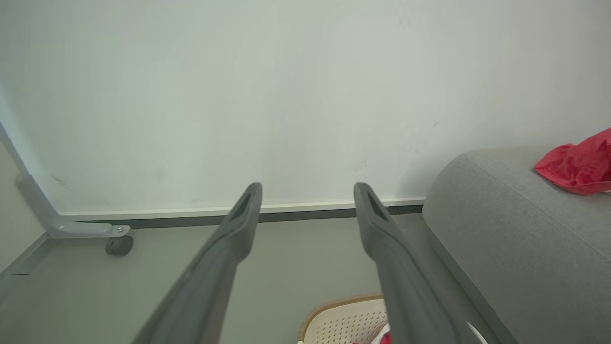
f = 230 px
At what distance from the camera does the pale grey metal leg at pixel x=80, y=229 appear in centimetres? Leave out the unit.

57.8

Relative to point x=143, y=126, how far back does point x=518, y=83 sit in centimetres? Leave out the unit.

9.9

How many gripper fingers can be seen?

Two fingers

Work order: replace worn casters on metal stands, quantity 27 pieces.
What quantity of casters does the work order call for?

The work order calls for 27 pieces.

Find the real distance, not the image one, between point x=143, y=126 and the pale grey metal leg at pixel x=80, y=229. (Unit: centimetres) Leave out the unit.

33.0

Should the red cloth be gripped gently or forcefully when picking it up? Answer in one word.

Gently

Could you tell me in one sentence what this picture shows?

Two grey gripper fingers reach out over a grey floor towards a pale wall, with a cream basket below, a grey upholstered piece of furniture with red cloth on it to the right, and a metal leg on a caster to the left.

